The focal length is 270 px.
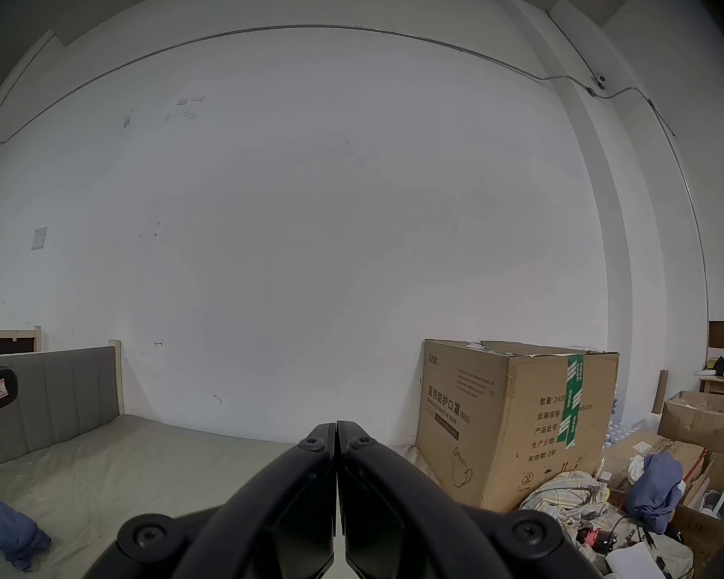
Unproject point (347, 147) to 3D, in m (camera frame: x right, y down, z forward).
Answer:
(-0.062, -0.693, 1.192)

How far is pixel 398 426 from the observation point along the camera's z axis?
1079 millimetres

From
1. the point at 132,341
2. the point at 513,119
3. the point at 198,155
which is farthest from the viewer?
the point at 513,119

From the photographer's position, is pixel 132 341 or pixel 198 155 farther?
pixel 198 155

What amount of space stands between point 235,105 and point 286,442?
5.784 ft

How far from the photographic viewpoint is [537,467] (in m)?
0.533

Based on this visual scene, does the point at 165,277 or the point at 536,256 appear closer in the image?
the point at 165,277

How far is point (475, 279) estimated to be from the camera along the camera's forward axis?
46.37 inches

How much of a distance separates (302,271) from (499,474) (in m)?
1.005

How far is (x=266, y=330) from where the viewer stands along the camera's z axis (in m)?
1.061

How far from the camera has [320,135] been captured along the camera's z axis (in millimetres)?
1187

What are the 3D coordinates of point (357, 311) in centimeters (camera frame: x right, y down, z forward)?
(-2.0, 9.0, 111.2)

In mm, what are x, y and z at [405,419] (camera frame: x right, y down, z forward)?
(201, 568, 1086)

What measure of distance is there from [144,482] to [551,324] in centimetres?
185.3

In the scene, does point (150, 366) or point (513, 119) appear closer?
point (150, 366)

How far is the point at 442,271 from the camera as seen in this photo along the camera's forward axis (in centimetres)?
116.7

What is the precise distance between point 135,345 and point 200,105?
1393 millimetres

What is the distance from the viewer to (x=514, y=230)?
1230mm

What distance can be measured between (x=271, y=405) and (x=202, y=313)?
0.508 metres

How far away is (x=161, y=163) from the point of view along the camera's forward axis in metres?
1.089

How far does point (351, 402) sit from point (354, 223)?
0.771 metres

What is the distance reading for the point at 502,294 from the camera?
3.881 ft

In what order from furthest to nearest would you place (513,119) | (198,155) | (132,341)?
(513,119), (198,155), (132,341)
